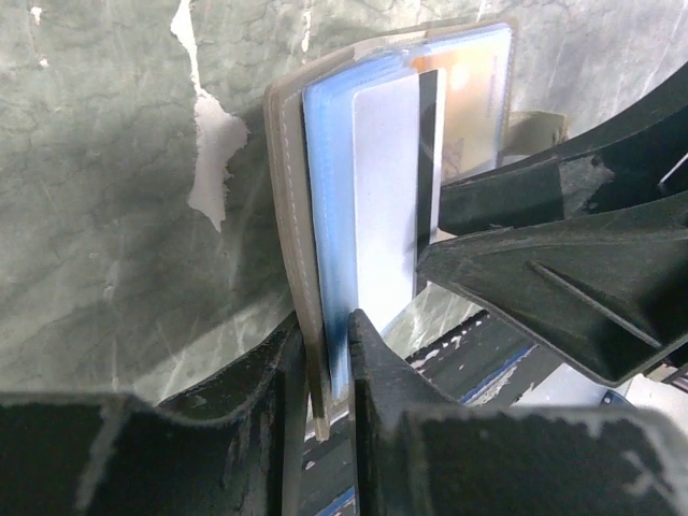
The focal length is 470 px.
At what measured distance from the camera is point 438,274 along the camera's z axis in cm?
15.8

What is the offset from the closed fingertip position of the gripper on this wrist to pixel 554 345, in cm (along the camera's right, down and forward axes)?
(7.9, 1.2, 1.3)

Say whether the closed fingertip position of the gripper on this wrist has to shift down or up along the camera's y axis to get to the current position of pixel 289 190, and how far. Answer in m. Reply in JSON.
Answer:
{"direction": "up", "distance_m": 0.034}

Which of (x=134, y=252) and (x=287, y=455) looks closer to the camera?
(x=287, y=455)

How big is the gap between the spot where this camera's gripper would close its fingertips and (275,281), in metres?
0.026

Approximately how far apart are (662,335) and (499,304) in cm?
5.1

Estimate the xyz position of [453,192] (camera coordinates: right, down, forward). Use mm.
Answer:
(43, -25, 181)

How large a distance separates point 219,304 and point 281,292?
0.079 feet

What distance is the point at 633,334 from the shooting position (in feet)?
0.512

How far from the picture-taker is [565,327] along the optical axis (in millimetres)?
163

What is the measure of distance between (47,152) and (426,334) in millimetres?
191

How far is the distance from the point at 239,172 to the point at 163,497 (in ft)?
0.354

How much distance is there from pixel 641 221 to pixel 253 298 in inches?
4.81

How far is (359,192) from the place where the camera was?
0.430ft

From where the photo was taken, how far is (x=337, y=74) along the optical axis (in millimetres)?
115

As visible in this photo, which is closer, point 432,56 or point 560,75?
point 432,56

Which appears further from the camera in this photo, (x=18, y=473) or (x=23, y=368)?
(x=23, y=368)

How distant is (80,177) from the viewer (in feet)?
0.362

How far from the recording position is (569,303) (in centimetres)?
15.7

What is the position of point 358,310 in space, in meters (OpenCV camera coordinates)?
(0.004, 0.016, 0.140)

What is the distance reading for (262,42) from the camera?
12.8 cm

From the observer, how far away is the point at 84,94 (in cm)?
10.4

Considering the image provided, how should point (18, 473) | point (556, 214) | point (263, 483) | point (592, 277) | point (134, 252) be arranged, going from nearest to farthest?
point (18, 473) → point (263, 483) → point (134, 252) → point (592, 277) → point (556, 214)

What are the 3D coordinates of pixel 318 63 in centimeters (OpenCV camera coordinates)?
(-0.7, -5.6, 13.5)

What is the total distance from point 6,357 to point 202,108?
0.260 feet

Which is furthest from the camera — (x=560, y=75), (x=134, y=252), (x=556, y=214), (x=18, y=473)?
(x=560, y=75)

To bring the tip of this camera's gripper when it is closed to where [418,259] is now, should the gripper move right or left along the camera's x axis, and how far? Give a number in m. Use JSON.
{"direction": "right", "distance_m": 0.031}
